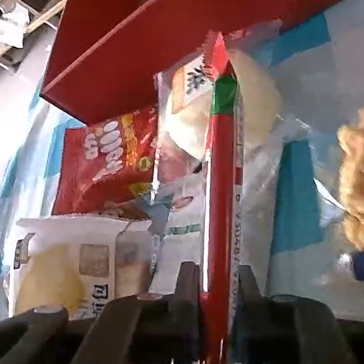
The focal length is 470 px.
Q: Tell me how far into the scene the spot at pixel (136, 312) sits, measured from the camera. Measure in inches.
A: Somewhere near 3.6 inches.
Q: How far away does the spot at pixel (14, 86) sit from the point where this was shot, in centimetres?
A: 160.0 centimetres, roughly.
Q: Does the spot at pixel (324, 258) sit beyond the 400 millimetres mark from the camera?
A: No.
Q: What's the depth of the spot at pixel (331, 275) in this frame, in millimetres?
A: Roughly 190 millimetres.
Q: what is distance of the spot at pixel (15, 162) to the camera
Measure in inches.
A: It's 18.2 inches away.
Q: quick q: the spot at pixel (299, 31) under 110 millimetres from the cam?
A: No.
